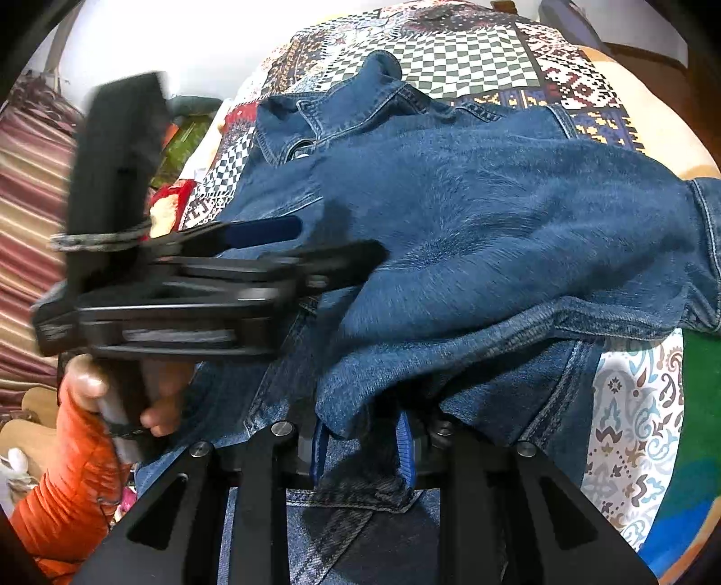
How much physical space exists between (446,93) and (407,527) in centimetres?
33.1

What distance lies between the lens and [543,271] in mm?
83

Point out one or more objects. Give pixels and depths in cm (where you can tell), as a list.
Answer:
- jacket (473, 216): 10.1 cm
- striped cloth (27, 189)

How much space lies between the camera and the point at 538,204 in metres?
0.09

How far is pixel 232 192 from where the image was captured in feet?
1.44

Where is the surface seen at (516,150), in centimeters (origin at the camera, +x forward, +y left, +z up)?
(10.6, -7.5, 7.5)

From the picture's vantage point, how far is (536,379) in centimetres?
9.2

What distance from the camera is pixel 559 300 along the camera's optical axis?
85 millimetres

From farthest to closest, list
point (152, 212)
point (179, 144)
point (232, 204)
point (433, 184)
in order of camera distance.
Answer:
1. point (179, 144)
2. point (152, 212)
3. point (232, 204)
4. point (433, 184)

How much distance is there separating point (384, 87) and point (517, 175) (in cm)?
17.3

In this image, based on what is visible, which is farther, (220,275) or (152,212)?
(152,212)

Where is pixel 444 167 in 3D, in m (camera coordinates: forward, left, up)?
(0.115, -0.038, 0.064)

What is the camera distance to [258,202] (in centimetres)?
29.0

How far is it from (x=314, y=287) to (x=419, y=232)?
0.05 meters

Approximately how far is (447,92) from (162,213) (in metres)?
0.76

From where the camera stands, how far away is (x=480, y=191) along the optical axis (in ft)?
0.35

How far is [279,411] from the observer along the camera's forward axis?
13.8 cm

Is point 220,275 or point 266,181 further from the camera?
point 266,181
